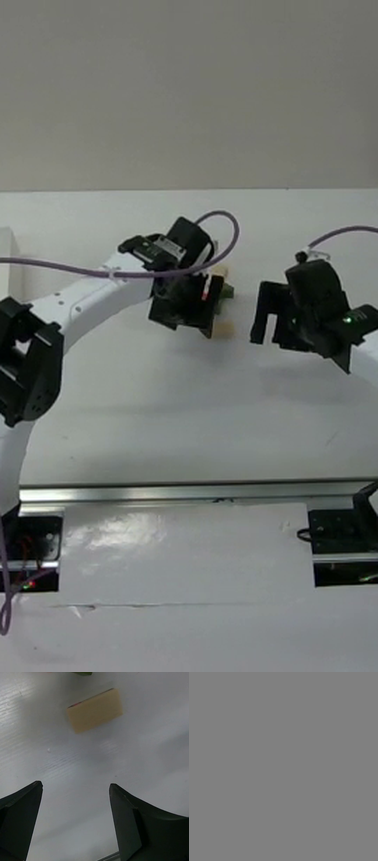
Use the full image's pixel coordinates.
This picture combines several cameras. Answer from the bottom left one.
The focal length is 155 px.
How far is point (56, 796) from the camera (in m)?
0.236
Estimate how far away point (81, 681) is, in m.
0.169
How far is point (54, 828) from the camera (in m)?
0.267
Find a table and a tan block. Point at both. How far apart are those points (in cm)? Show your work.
Table: at (152, 750), depth ≈ 23.3 cm
Tan block: at (95, 710), depth ≈ 17.3 cm
Difference across the image ≈ 10.0 cm
Depth difference = 23.3 - 17.3 = 6.0 cm
Distance = √(difference across the image² + depth difference²) = √(10.0² + 6.0²) = 11.7 cm
